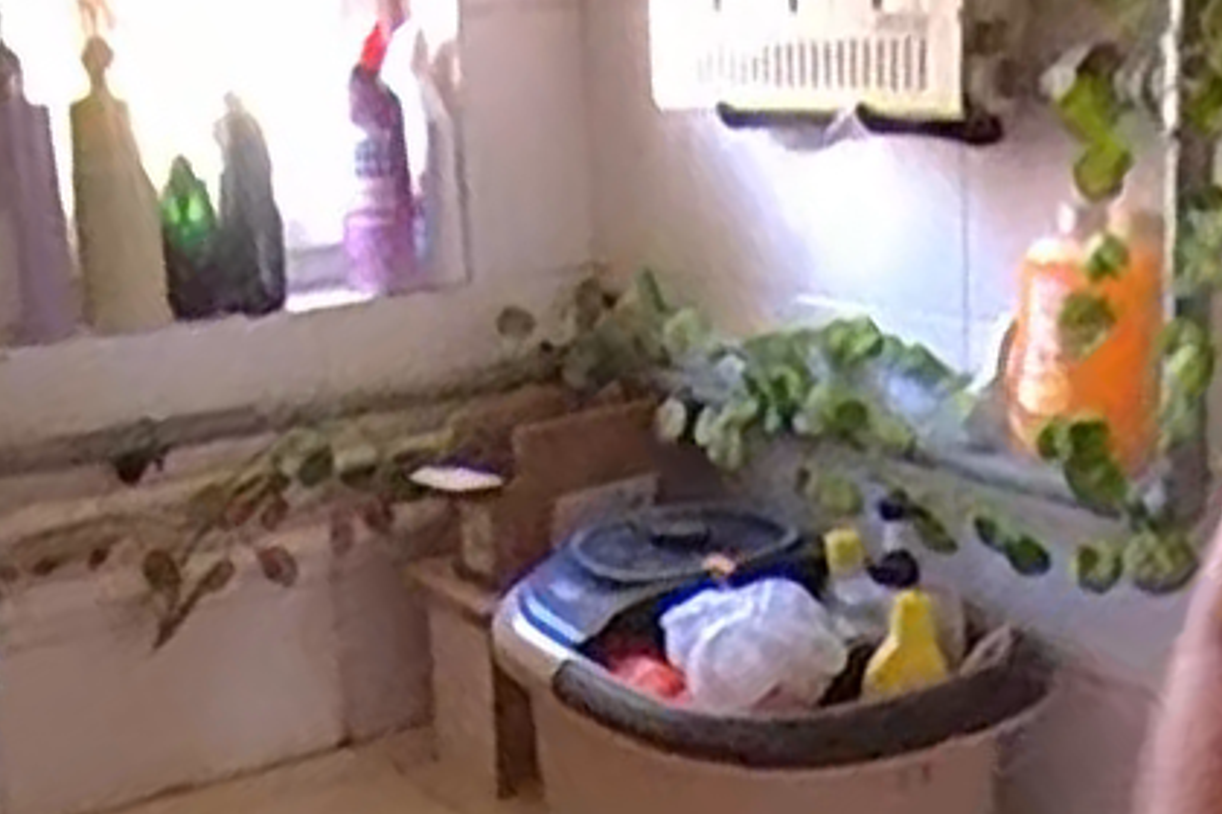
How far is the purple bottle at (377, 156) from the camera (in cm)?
164.3
